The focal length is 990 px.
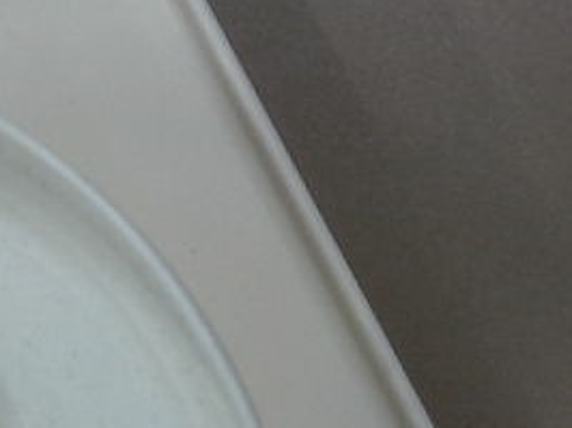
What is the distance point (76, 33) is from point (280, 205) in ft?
0.188

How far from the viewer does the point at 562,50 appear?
0.639 ft

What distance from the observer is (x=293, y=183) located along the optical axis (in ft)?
0.660

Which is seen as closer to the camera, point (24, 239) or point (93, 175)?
point (24, 239)

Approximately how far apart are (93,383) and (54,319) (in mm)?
13

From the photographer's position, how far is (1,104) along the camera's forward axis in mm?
211

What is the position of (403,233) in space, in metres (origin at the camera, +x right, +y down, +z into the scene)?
(0.023, 0.004, 0.199)

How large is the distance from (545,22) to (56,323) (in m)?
0.109

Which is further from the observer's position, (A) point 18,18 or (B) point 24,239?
(A) point 18,18

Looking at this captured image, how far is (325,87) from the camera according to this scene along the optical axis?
201 mm

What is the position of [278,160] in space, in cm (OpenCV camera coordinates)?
(-0.2, -1.1, 20.1)

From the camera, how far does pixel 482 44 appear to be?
197mm

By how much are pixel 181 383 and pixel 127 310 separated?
0.016 meters

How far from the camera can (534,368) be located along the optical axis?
0.641ft

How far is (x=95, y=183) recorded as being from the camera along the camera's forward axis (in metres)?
0.208

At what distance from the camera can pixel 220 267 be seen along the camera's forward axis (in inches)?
8.01

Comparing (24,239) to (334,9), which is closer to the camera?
(24,239)

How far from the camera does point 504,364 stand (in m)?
0.196

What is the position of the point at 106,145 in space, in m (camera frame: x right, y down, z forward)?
(-0.038, -0.014, 0.207)

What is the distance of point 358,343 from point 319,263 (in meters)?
0.017

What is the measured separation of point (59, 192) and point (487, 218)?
82 mm
